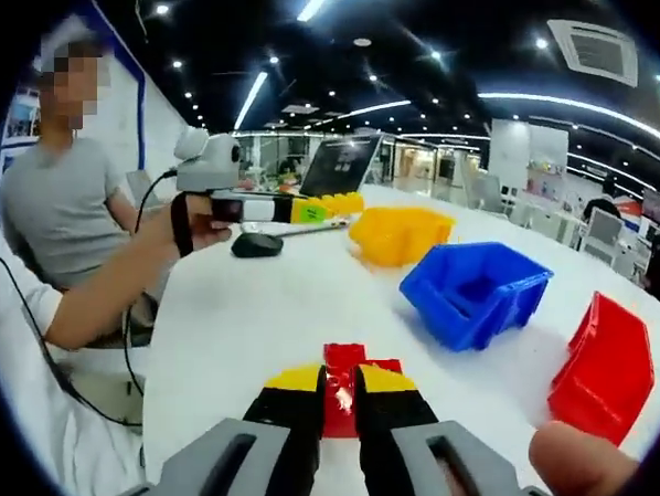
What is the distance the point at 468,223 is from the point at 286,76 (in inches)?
168.78

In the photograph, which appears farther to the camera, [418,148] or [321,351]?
[418,148]

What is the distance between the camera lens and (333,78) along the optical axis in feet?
11.433

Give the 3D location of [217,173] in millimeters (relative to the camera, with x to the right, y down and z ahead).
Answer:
(-118, -78, 216)

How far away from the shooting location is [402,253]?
36.6cm

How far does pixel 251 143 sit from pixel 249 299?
593.1 cm

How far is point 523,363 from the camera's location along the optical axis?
159mm

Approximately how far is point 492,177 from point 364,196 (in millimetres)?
2659

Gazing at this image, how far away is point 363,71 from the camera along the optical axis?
3084 millimetres

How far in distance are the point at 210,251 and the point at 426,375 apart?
0.424m

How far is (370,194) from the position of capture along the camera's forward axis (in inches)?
43.93

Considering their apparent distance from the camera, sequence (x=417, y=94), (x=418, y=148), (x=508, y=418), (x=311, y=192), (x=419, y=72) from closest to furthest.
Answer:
(x=508, y=418) < (x=311, y=192) < (x=419, y=72) < (x=417, y=94) < (x=418, y=148)

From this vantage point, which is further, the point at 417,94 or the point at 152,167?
the point at 417,94

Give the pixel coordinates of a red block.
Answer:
(339, 393)

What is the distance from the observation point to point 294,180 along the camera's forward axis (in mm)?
1082

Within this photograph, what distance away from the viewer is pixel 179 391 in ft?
0.464

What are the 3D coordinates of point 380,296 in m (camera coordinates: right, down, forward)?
(0.066, 0.064, 0.296)

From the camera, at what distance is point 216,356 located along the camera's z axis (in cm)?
18.9
